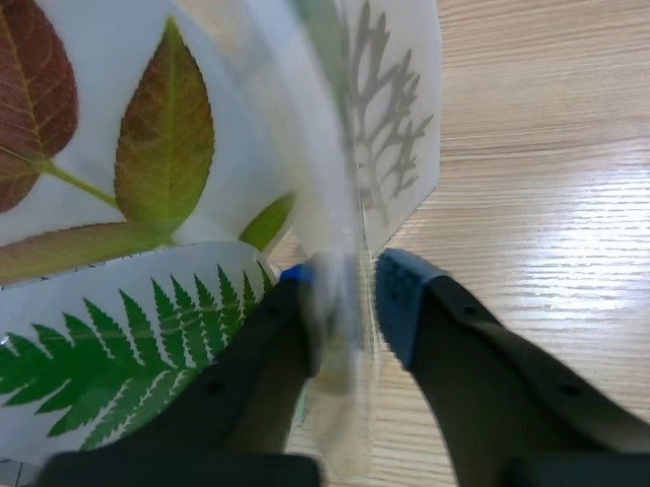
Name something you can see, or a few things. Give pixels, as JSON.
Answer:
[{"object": "fern card", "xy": [122, 344]}, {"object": "grey-leaf card", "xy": [391, 122]}, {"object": "laminated leaf card", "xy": [320, 182]}]

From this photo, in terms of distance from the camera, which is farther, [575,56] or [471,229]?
[575,56]

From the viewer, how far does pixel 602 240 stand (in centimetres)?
19.5

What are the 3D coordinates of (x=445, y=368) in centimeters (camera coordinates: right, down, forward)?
(3.2, 3.2, 11.0)

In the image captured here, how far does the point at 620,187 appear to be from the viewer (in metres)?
0.204

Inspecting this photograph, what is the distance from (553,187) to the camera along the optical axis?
0.213 m

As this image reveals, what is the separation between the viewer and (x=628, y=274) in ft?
0.609

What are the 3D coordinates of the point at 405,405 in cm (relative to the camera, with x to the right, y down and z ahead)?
(3.6, 7.2, 18.5)

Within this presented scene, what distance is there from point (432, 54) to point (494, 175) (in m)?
0.109

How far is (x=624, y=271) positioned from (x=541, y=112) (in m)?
0.105

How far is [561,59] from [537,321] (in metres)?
0.172

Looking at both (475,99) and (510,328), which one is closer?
(510,328)

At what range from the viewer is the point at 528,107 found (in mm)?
238

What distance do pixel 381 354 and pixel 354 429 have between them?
1.46 inches

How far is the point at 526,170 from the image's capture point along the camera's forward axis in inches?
8.68

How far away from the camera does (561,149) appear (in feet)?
0.725

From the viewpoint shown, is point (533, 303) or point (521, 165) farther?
point (521, 165)

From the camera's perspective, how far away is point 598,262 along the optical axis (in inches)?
7.52
